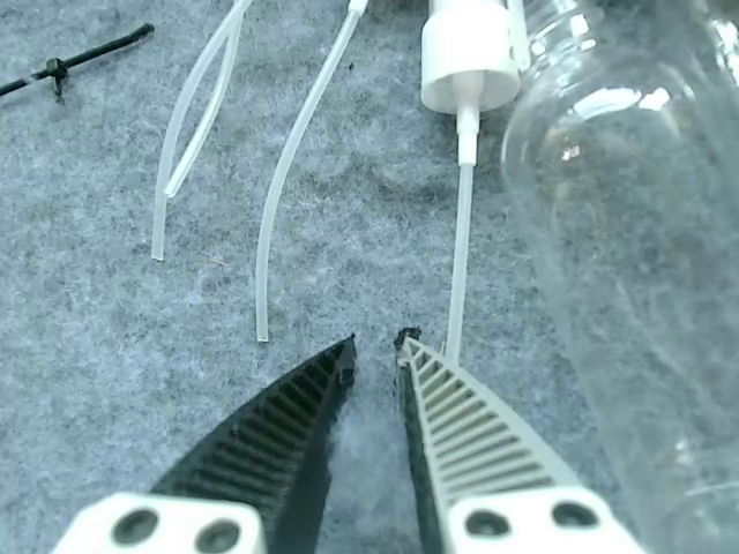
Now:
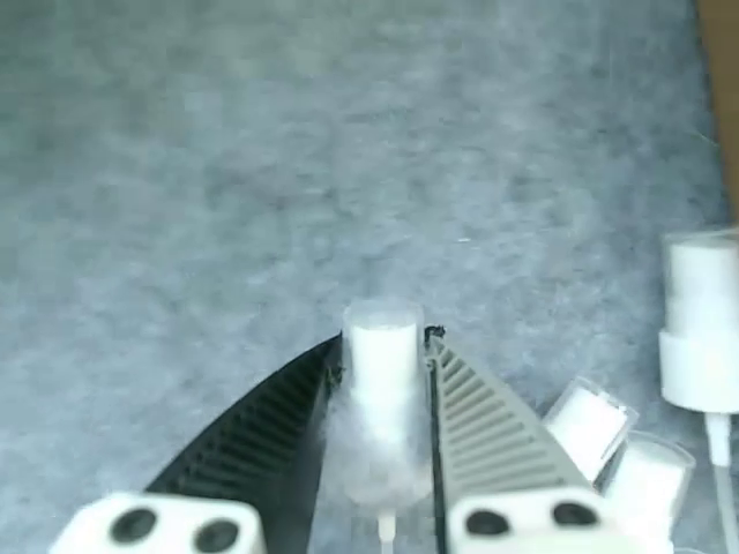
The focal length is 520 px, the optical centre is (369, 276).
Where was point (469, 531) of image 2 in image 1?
on the gripper
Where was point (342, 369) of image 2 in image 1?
moved
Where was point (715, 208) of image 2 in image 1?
out of view
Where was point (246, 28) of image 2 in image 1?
out of view
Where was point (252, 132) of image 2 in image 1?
out of view
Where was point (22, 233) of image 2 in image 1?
out of view
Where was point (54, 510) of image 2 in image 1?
out of view
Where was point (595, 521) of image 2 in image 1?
on the gripper
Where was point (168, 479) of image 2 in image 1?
on the gripper
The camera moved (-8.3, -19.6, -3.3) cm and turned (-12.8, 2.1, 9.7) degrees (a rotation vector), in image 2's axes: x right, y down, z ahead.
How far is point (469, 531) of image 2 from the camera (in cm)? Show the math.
In image 1: it moves with the camera, so can't triangulate
Estimated depth: about 7.3 cm
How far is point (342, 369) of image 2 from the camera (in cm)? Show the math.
In image 1: it moved, so can't triangulate
Estimated depth: about 12.7 cm
